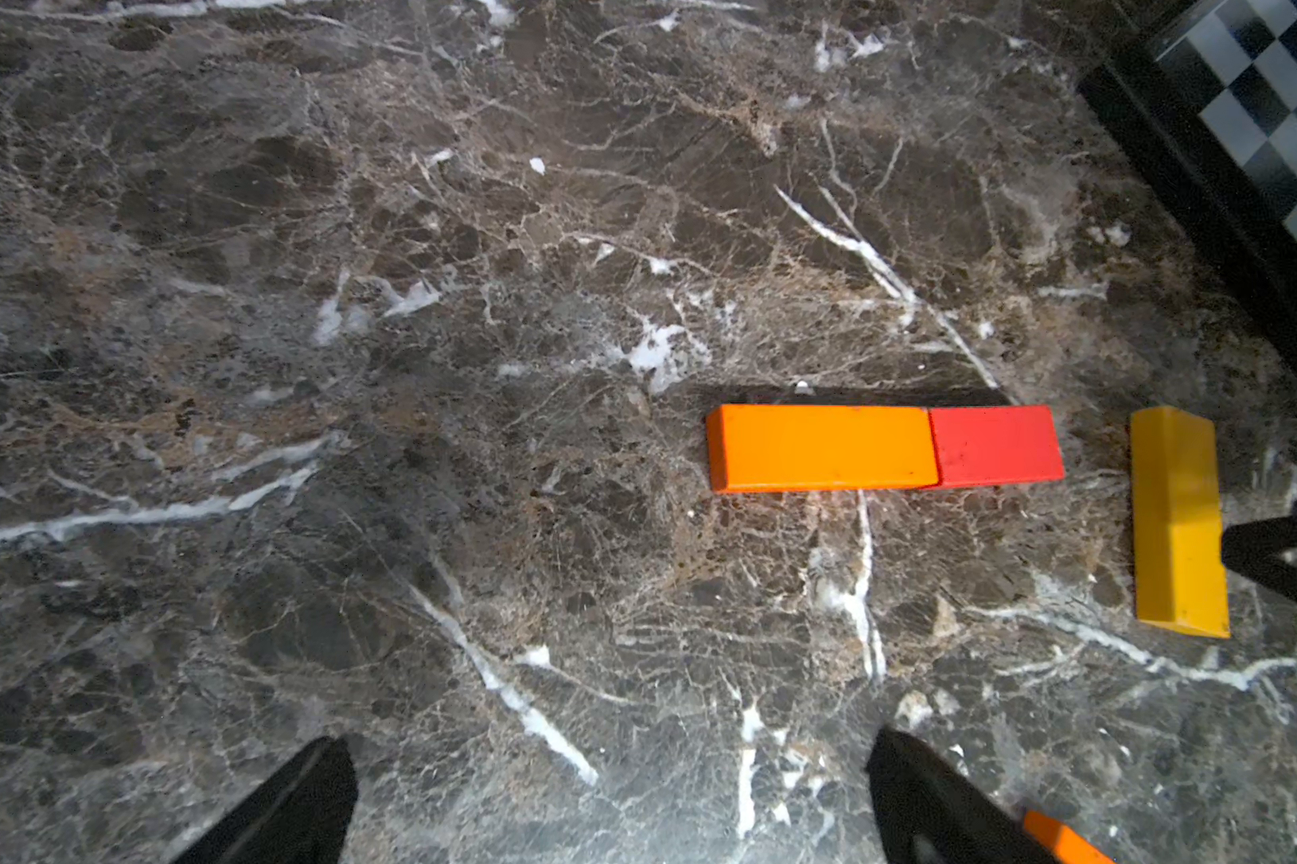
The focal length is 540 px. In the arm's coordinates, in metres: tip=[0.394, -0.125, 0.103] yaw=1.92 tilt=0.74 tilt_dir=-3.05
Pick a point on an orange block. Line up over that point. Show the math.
Orange block: pixel (773, 445)
Spot straight below the gripper: (545, 684)
Error right in the image ≈ 0.080 m
Error up in the image ≈ 0.075 m
Image right, in the arm's axes = (cos(yaw), sin(yaw)) = (cos(1.92), sin(1.92)) = (-0.342, 0.940)
Image up, in the arm's axes = (-sin(yaw), cos(yaw)) = (-0.940, -0.342)
Move = error right × image right + error up × image up = 0.080 × (-0.342, 0.940) + 0.075 × (-0.940, -0.342) = (-0.098, 0.050) m
Target = tip + move = (0.394, -0.125) + (-0.098, 0.050) = (0.296, -0.075) m
Length of the move = √((-0.098)² + 0.050²) = 0.110 m
Lined up already (within 0.02 m)? 0.110 ≥ 0.02, so no
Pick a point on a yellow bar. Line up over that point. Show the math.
Yellow bar: pixel (1176, 496)
Spot straight below the gripper: (545, 684)
Error right in the image ≈ 0.269 m
Error up in the image ≈ 0.063 m
Image right, in the arm's axes = (cos(yaw), sin(yaw)) = (cos(1.92), sin(1.92)) = (-0.342, 0.940)
Image up, in the arm's axes = (-sin(yaw), cos(yaw)) = (-0.940, -0.342)
Move = error right × image right + error up × image up = 0.269 × (-0.342, 0.940) + 0.063 × (-0.940, -0.342) = (-0.151, 0.231) m
Target = tip + move = (0.394, -0.125) + (-0.151, 0.231) = (0.243, 0.106) m
Length of the move = √((-0.151)² + 0.231²) = 0.276 m
Lined up already (within 0.02 m)? 0.276 ≥ 0.02, so no
